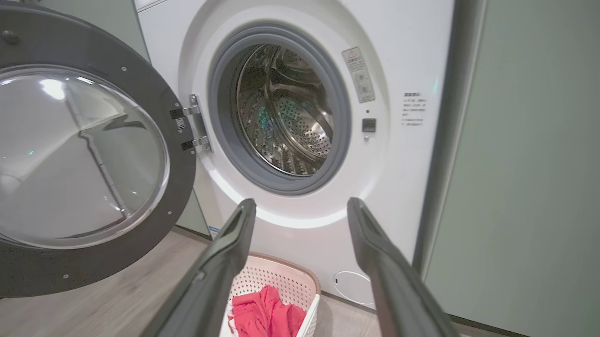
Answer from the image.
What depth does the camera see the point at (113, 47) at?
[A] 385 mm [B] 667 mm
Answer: [A] 385 mm
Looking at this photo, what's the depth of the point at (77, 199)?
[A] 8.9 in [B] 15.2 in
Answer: [B] 15.2 in
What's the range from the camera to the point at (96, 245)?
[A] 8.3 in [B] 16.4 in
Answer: [B] 16.4 in
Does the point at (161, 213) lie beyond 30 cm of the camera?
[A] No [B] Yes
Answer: [B] Yes
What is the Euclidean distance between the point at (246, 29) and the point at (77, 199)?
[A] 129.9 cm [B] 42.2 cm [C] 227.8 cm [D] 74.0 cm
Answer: [B] 42.2 cm
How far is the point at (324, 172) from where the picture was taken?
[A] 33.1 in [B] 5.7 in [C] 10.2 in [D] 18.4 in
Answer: [D] 18.4 in
